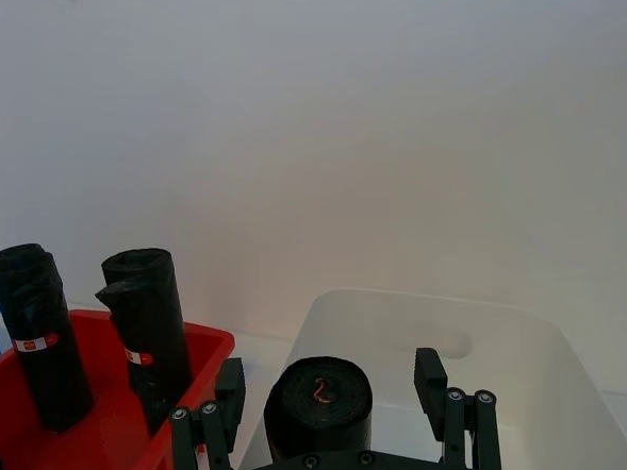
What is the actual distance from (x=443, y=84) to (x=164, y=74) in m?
0.258

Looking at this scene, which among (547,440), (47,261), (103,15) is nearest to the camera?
(547,440)

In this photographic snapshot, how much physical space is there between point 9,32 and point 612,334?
0.661m

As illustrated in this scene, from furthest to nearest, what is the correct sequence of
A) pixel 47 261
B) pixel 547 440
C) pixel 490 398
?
pixel 47 261 → pixel 547 440 → pixel 490 398

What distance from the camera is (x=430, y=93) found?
350 millimetres

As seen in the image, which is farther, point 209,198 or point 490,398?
point 209,198

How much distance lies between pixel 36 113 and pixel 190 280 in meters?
0.242

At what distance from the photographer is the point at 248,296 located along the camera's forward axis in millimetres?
474

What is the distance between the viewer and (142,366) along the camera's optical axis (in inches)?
12.31

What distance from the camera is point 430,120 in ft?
1.174

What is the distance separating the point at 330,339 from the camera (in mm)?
363

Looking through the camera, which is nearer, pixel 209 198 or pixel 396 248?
pixel 396 248

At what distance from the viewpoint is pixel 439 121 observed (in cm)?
35.7

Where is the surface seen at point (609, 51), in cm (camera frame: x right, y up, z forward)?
(22.3, 13.8, 30.9)

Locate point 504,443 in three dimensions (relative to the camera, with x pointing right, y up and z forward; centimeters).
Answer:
(15.6, -17.1, 33.7)

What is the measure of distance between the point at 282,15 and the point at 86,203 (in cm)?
30.4

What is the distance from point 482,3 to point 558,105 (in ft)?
0.329

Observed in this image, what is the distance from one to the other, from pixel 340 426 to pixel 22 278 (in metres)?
0.274

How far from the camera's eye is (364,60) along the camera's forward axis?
353 millimetres

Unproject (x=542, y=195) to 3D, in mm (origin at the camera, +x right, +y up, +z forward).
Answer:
(198, 35, 357)

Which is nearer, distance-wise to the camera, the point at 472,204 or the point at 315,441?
the point at 315,441

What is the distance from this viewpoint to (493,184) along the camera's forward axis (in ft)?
1.195

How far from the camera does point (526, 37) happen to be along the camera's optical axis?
1.046ft
